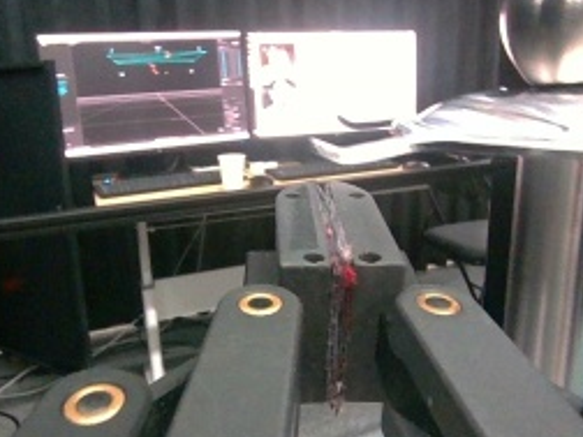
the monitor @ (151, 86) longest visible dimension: 0.55m
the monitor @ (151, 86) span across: 0.35m
